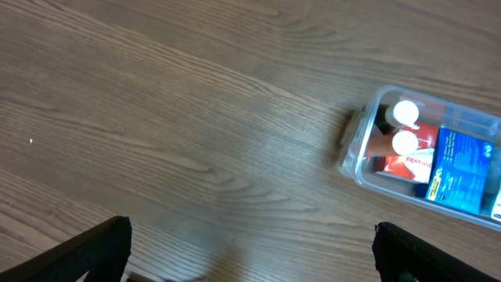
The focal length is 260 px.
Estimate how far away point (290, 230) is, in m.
0.400
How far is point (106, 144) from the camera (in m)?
0.406
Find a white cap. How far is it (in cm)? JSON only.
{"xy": [404, 141], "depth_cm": 29.5}
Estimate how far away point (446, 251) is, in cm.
40.0
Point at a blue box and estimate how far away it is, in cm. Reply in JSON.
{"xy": [463, 152], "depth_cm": 37.4}
